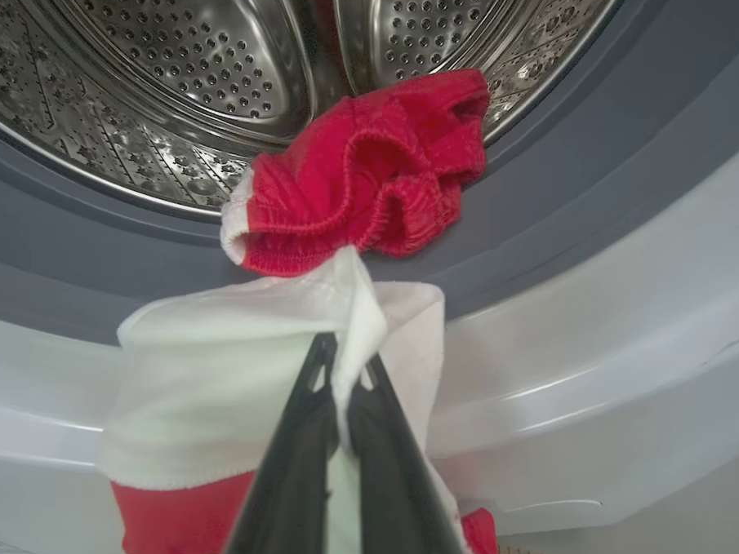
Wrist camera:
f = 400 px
- Quick one: the washing machine near (637, 315) or pixel (727, 220), which is farther out from the camera?
- The washing machine near (637, 315).
- How far does the camera sit from pixel (649, 260)?
- 14.7 centimetres.
- Find the depth of pixel (669, 333).
- 16.9 centimetres.
- What's the z-distance of pixel (631, 310) from the camera?
- 16.3 centimetres.
